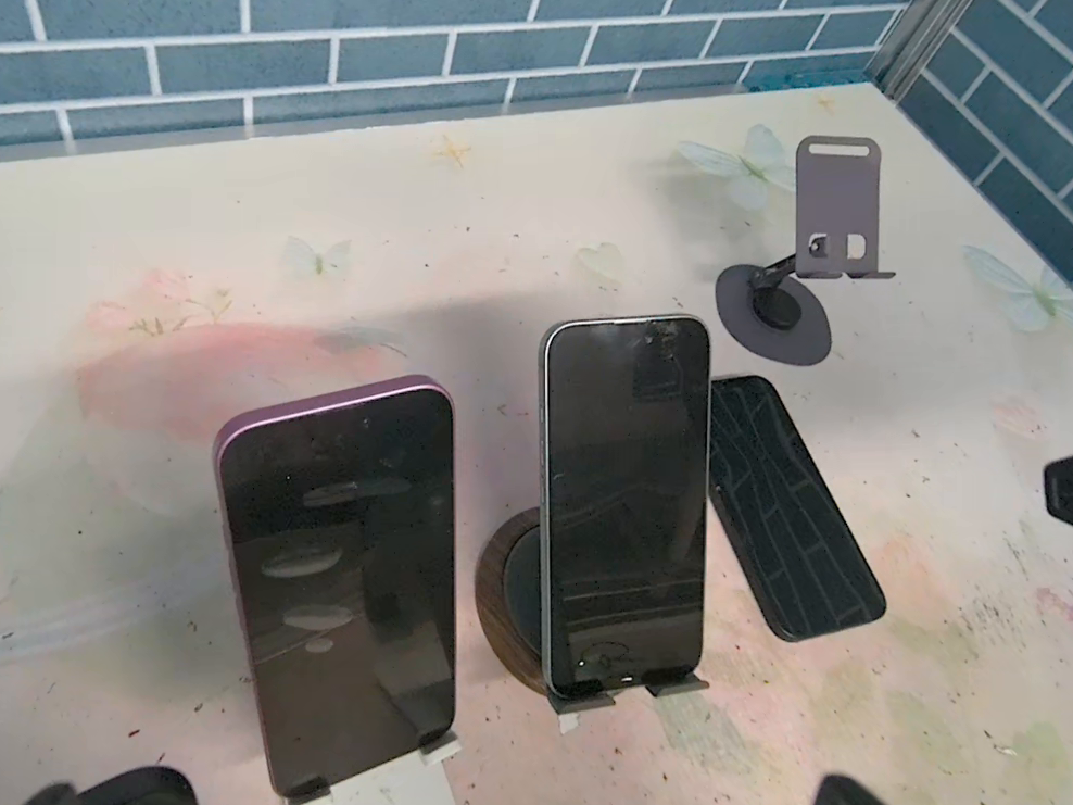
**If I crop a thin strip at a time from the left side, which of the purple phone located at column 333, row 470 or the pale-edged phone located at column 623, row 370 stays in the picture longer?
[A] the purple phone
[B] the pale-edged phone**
B

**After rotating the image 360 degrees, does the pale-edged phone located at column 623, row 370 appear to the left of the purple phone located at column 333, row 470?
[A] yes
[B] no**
B

